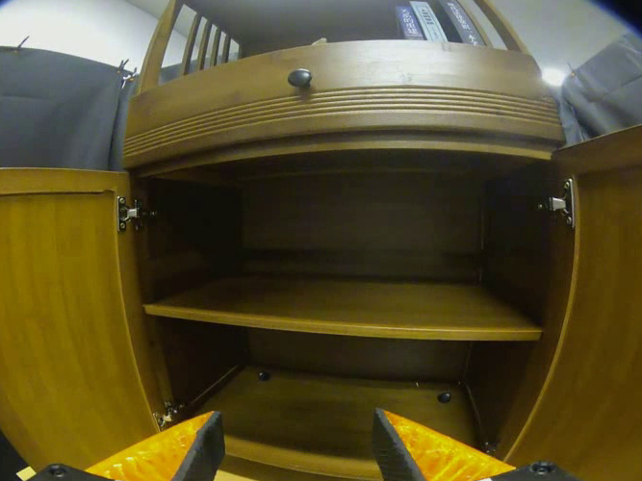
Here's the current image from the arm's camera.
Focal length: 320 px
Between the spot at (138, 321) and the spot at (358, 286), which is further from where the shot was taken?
spot at (358, 286)

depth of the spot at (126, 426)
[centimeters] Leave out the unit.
30.7

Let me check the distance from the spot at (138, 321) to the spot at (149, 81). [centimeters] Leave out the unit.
44.3

